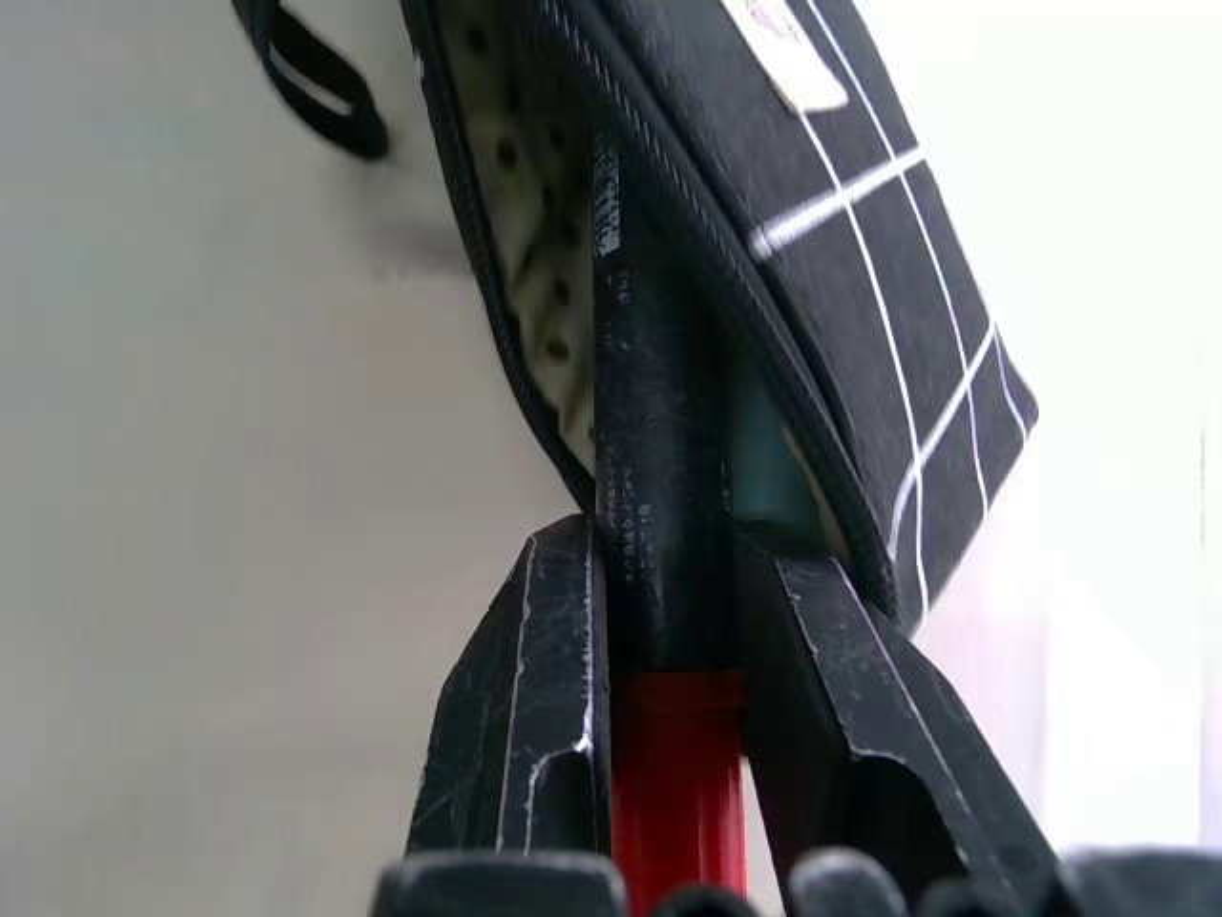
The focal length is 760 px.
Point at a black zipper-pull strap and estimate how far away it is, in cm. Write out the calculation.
Location: (302, 67)
Edges: (285, 102), (335, 52)
Size in pixels = √((335 - 285)² + (102 - 52)²) = 71 px
Physical size ≈ 1.3 cm
Distance from the camera = focal length · physical size / size in pixels = 760 · 1.3 / 71 = 13.9 cm
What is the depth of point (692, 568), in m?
0.09
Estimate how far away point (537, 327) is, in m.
0.13
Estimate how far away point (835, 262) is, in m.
0.09
